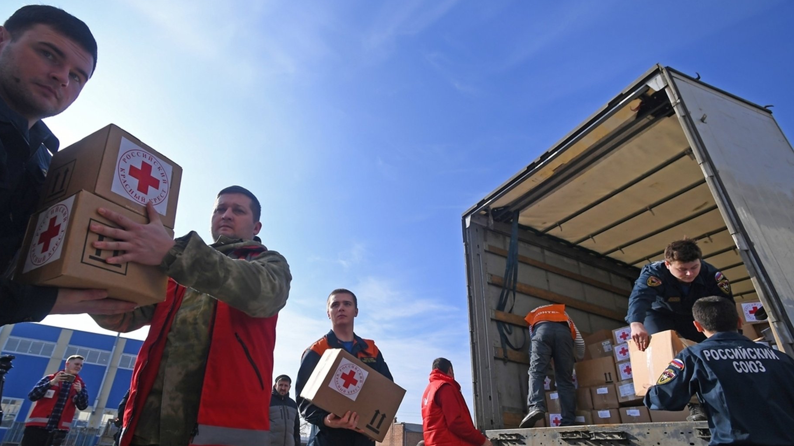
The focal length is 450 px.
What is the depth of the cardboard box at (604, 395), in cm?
429.7
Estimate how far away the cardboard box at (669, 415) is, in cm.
371.3
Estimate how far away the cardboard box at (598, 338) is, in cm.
483.2
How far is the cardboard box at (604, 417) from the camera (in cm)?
420.3
